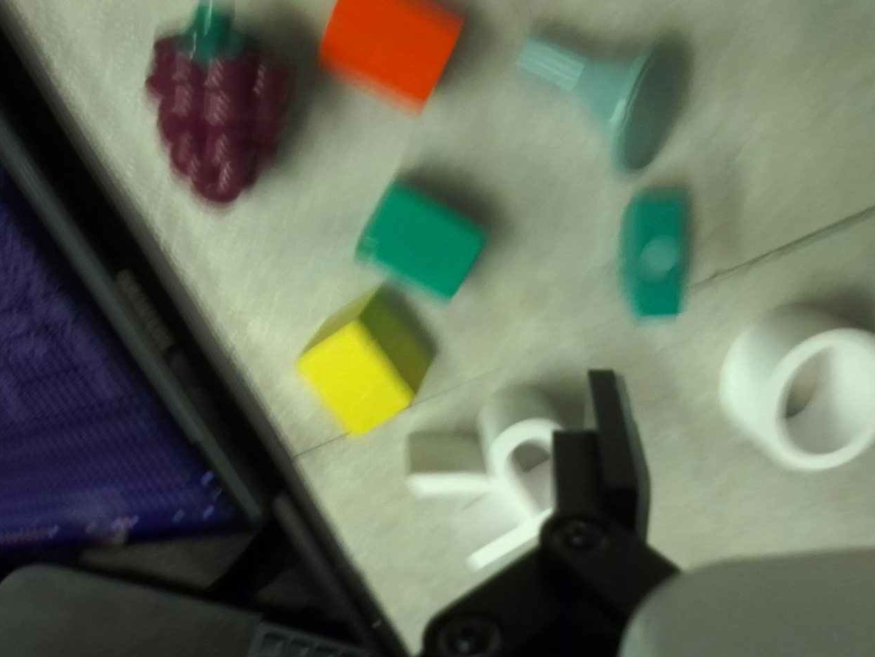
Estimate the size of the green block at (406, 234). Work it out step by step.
Physical size: about 4.1 cm
Opposite edges: (372, 215), (469, 269)
Apparent size = sqrt((469 - 372)^2 + (269 - 215)^2) = 111 px
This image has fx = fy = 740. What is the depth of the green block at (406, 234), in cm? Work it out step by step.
Distance from the camera = focal length * physical size / apparent size = 740 * 4.1 / 111 = 27.3 cm
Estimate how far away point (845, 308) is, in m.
0.36
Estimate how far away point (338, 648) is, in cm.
56.0
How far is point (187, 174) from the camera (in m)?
0.26
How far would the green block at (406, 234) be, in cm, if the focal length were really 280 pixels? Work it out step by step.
Distance from the camera = focal length * physical size / apparent size = 280 * 4.1 / 111 = 10.3 cm
